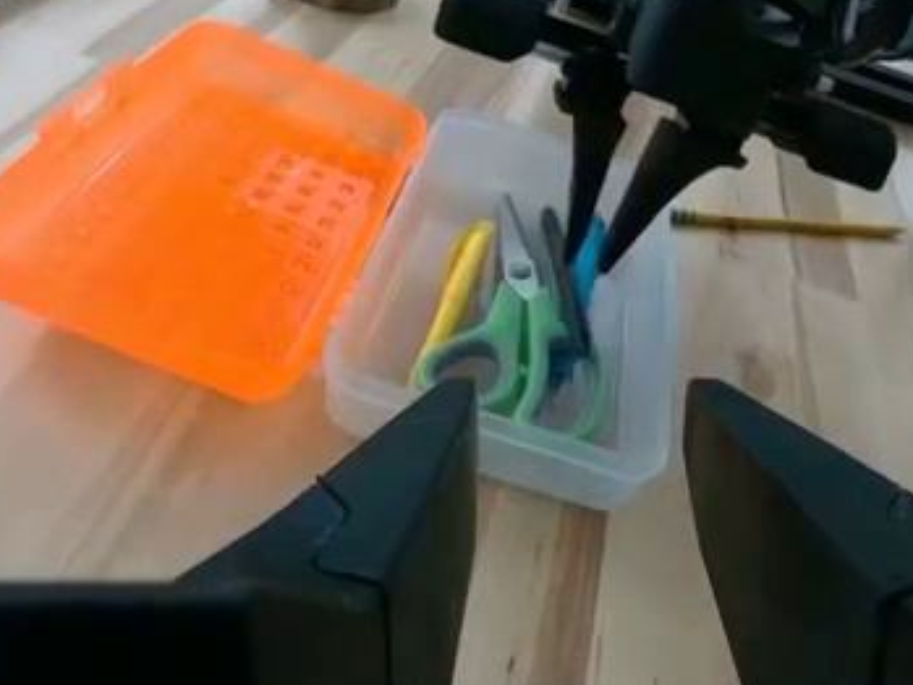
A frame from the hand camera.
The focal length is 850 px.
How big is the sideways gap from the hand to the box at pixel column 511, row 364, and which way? 0.013 metres left.
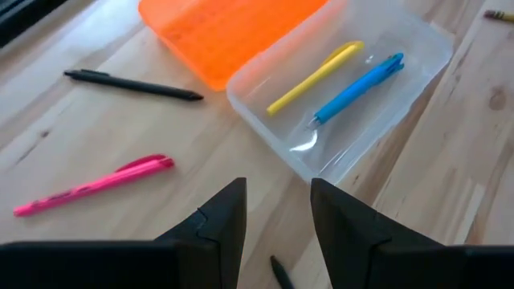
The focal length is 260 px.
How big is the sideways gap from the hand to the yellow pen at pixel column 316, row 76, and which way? 0.051 metres right.
